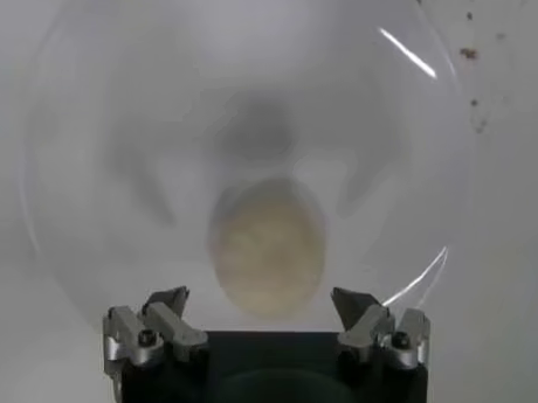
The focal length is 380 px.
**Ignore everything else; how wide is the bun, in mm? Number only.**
92

